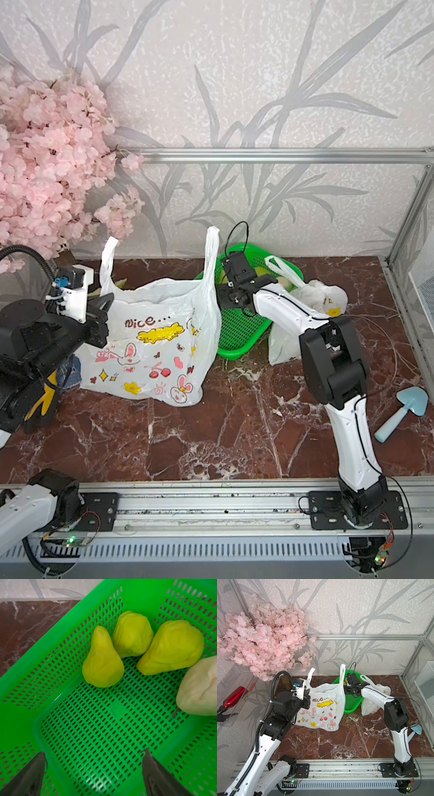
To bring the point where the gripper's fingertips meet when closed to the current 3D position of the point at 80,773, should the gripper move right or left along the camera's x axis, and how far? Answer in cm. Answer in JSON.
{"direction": "left", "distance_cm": 3.7}

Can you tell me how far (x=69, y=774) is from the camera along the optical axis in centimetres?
20.7

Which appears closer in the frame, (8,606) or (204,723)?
(204,723)

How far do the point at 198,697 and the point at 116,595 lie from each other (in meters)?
0.181

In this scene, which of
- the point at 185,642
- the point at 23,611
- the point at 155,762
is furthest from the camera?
the point at 23,611

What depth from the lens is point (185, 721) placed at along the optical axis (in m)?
0.216

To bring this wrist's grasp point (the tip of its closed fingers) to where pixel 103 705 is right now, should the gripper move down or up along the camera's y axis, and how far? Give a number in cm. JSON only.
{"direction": "up", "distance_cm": 2.0}

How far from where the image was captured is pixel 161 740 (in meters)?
0.211

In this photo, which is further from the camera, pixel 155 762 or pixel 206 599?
pixel 206 599

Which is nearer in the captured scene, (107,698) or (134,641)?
(134,641)

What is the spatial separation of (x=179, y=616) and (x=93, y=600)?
0.457 ft

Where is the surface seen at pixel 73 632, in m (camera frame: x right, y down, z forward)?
(-0.054, -0.077, 0.179)

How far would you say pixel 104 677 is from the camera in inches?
7.16

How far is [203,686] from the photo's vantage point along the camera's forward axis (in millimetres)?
176

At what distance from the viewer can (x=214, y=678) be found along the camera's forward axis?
0.169m

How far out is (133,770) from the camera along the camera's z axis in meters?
0.205

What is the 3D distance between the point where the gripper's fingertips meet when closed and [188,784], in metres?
0.131

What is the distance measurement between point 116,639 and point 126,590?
0.069 metres

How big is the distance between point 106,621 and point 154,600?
8.5 cm

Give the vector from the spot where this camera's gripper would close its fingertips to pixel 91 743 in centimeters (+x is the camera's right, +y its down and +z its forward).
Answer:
(-2.0, 4.3, 12.3)

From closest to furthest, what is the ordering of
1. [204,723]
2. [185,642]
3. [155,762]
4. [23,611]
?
[155,762] < [185,642] < [204,723] < [23,611]

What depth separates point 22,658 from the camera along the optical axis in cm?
15.9

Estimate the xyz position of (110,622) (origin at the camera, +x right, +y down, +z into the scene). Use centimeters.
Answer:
(0.2, -10.6, 21.8)

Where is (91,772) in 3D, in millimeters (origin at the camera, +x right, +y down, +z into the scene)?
(-30, 135, 205)

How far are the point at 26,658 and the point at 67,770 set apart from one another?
0.188 m

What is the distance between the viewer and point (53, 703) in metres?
0.236

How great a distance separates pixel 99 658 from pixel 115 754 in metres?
0.152
